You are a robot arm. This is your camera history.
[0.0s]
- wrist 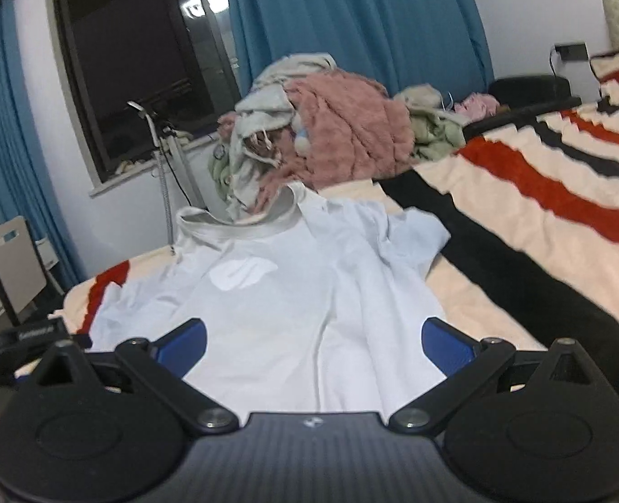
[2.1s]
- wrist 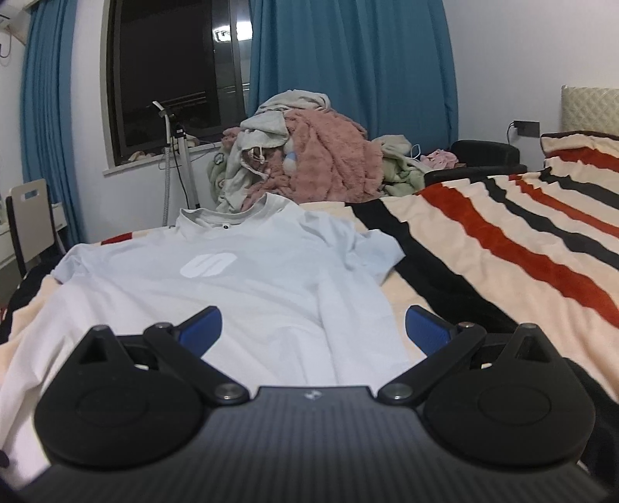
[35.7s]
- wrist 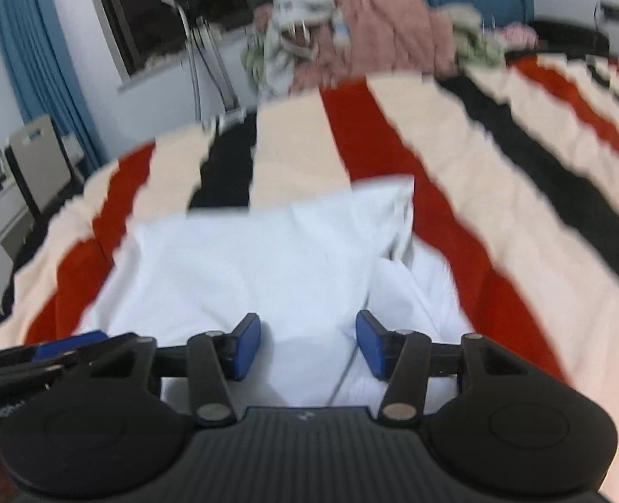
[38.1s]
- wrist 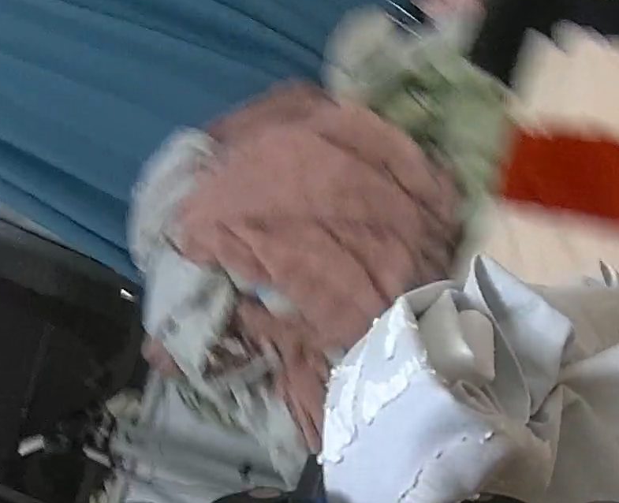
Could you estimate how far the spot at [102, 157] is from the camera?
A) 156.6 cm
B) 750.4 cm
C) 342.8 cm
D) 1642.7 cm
A) 156.6 cm
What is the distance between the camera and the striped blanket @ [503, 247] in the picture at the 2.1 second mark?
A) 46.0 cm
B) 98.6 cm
A) 46.0 cm
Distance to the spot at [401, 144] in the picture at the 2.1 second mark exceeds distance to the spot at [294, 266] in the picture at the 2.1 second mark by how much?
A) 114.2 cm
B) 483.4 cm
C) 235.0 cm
A) 114.2 cm
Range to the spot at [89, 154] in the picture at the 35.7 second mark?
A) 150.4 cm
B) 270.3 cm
A) 150.4 cm
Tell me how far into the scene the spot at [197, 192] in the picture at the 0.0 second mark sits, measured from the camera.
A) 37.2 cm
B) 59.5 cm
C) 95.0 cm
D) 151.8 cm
D) 151.8 cm
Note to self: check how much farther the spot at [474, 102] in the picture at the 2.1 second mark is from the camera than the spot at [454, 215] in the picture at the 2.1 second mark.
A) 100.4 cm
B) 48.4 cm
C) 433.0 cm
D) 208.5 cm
A) 100.4 cm
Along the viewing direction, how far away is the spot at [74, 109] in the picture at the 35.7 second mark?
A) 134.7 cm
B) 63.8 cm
A) 134.7 cm
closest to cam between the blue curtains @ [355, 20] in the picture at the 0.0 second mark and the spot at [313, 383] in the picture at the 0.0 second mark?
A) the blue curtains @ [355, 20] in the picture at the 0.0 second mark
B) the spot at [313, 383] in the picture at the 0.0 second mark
B) the spot at [313, 383] in the picture at the 0.0 second mark
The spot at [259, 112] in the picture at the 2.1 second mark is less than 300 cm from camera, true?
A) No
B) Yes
B) Yes
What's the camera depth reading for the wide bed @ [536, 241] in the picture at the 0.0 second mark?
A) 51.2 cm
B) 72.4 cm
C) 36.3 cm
C) 36.3 cm
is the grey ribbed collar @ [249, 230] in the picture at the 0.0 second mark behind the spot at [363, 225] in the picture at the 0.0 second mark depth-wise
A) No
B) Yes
B) Yes
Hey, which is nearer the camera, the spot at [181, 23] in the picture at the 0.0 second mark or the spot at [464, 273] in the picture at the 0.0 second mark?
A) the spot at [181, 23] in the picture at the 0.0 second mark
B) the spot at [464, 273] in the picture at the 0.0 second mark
B) the spot at [464, 273] in the picture at the 0.0 second mark
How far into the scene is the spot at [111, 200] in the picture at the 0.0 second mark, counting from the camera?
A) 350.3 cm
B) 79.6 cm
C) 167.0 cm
C) 167.0 cm
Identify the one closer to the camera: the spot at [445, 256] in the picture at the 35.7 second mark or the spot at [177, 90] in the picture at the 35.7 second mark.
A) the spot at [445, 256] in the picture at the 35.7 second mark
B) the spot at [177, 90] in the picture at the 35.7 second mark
A) the spot at [445, 256] in the picture at the 35.7 second mark
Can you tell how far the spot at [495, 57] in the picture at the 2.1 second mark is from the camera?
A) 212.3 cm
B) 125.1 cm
B) 125.1 cm
